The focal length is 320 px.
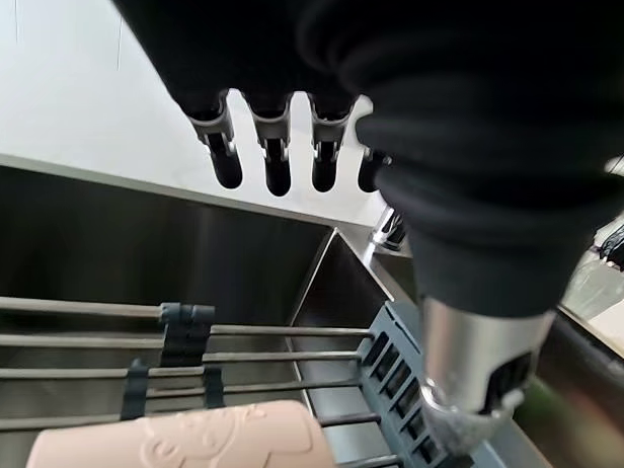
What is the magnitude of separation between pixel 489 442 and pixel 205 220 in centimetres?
32.4

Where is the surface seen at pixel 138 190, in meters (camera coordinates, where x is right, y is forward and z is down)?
(-0.174, 0.324, -0.043)

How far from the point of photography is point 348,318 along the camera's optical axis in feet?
1.20

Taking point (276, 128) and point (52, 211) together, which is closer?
point (276, 128)

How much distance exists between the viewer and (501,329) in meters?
0.06

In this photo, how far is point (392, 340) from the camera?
265mm

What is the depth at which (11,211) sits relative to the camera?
0.29 meters

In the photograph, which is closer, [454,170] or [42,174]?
[454,170]

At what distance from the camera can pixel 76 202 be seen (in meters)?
0.31

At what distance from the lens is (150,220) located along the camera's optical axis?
33.9 cm

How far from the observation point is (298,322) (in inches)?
17.96

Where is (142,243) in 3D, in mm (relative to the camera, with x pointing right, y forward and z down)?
(-182, 344, 11)

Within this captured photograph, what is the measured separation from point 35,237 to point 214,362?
0.729 ft

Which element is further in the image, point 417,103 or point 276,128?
point 276,128

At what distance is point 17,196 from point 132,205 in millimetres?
90

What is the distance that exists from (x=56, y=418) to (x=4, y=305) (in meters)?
0.09

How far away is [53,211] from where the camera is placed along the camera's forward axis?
0.30 meters

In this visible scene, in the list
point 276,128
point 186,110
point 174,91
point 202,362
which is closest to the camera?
point 174,91

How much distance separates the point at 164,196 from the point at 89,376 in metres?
0.19

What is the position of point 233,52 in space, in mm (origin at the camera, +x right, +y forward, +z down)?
(-17, 70, -39)

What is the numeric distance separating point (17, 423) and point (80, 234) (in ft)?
0.67

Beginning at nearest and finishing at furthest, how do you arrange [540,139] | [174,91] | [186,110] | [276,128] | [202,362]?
[540,139]
[174,91]
[186,110]
[276,128]
[202,362]

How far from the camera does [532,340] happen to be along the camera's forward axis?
6.2 centimetres
